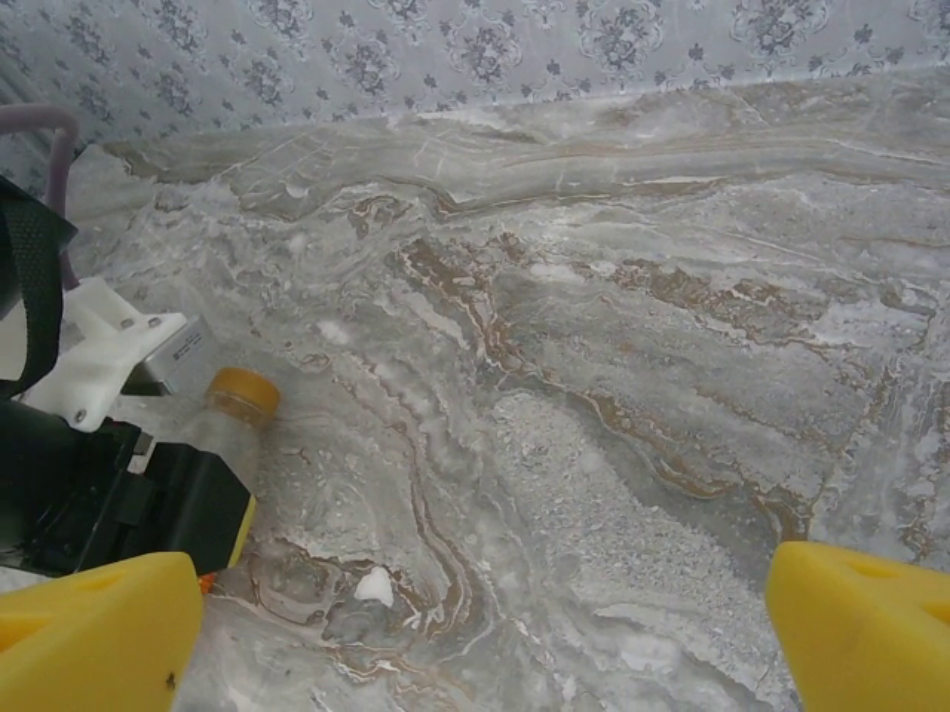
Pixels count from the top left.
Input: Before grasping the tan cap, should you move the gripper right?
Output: No
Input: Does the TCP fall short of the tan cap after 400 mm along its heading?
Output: No
